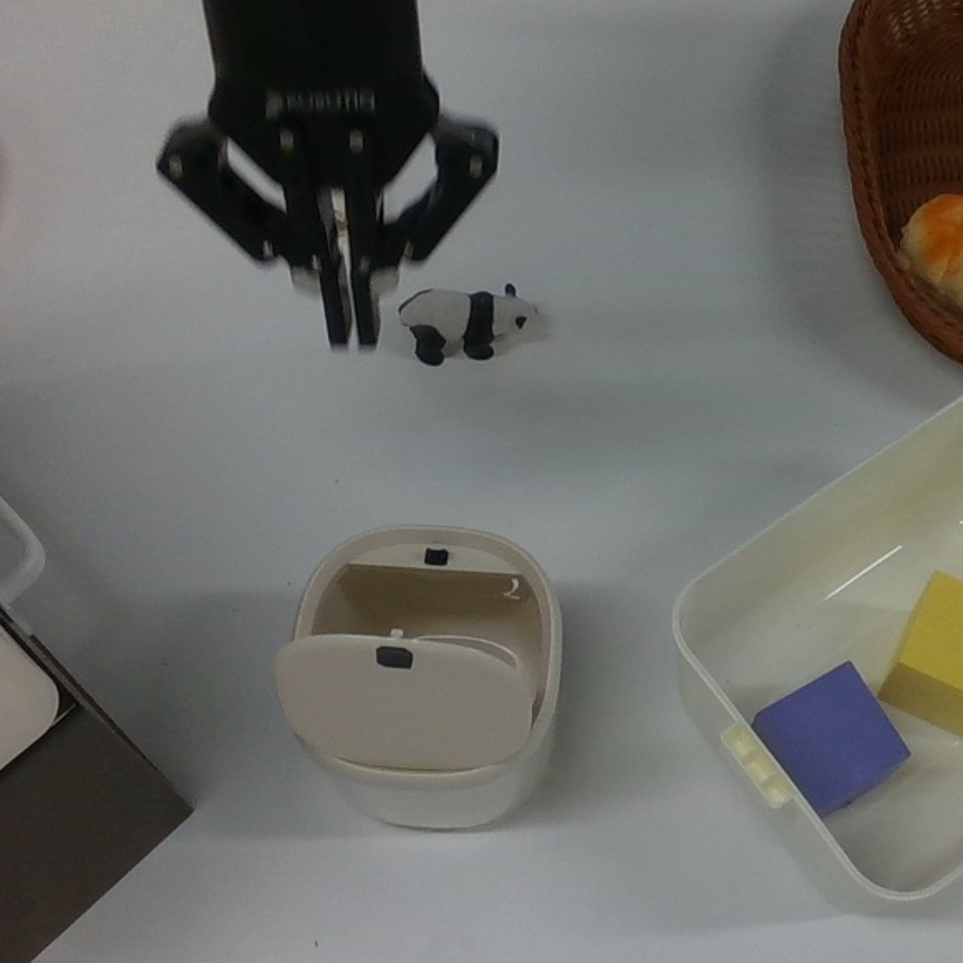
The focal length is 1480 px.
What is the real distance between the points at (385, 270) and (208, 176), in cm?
7.7
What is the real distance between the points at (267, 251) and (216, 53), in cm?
8.4
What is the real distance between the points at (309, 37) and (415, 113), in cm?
5.7
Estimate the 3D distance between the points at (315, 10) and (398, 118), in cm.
6.1
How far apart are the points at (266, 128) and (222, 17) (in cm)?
5.2
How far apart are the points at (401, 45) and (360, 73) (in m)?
0.020
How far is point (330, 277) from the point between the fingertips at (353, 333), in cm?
3.7
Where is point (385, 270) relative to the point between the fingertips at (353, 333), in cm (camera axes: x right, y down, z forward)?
1.8, -2.3, -2.8
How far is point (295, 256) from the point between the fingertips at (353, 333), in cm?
5.1
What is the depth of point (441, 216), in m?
0.569
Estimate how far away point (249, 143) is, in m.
0.548
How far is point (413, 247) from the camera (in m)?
0.577
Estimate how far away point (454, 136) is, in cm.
55.5
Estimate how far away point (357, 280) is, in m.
0.589
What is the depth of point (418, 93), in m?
0.538
